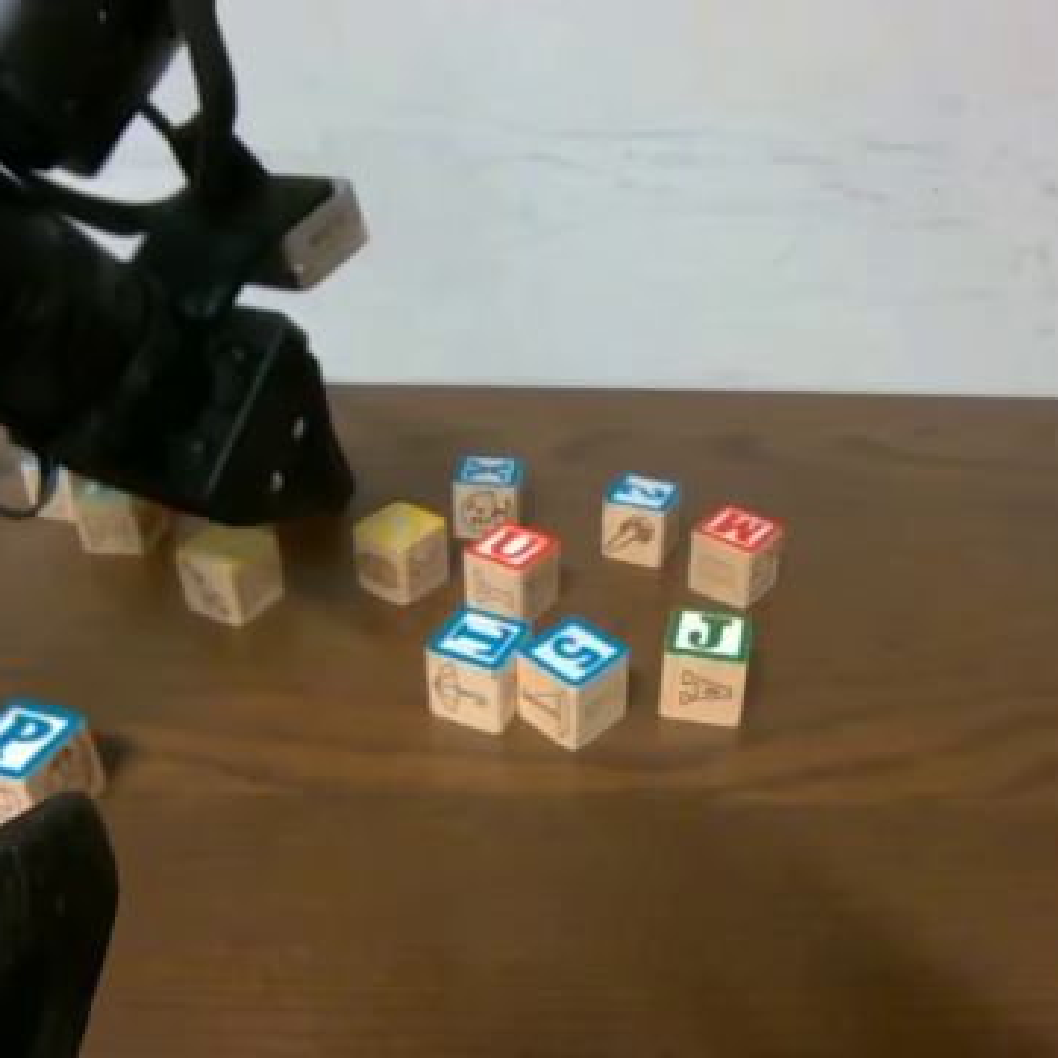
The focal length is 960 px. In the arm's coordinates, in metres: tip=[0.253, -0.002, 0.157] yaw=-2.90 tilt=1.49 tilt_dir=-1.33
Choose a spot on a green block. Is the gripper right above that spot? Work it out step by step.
Green block: pixel (706, 633)
Going straight down, the gripper lands: below the image
Error right in the image: about 0.047 m
Error up in the image: about 0.224 m
Image right, in the arm's axes = (cos(yaw), sin(yaw)) = (cos(-2.90), sin(-2.90)) = (-0.971, -0.239)
Image up, in the arm's axes = (-sin(yaw), cos(yaw)) = (0.239, -0.971)
Move = error right * image right + error up * image up = 0.047 * (-0.971, -0.239) + 0.224 * (0.239, -0.971) = (0.008, -0.229) m
Goal = tip + move = (0.253, -0.002) + (0.008, -0.229) = (0.261, -0.231) m
Distance to move = sqrt(0.008^2 + (-0.229)^2) = 0.229 m
Lined up (within 0.02 m)? 0.229 >= 0.02, so no
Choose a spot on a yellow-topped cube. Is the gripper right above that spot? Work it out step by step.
Yellow-topped cube: pixel (404, 530)
Going straight down, the gripper lands: below the image
Error right in the image: about -0.075 m
Error up in the image: about 0.292 m
Image right, in the arm's axes = (cos(yaw), sin(yaw)) = (cos(-2.90), sin(-2.90)) = (-0.971, -0.239)
Image up, in the arm's axes = (-sin(yaw), cos(yaw)) = (0.239, -0.971)
Move = error right * image right + error up * image up = -0.075 * (-0.971, -0.239) + 0.292 * (0.239, -0.971) = (0.143, -0.266) m
Goal = tip + move = (0.253, -0.002) + (0.143, -0.266) = (0.396, -0.268) m
Distance to move = sqrt(0.143^2 + (-0.266)^2) = 0.302 m
Lined up (within 0.02 m)? 0.302 >= 0.02, so no
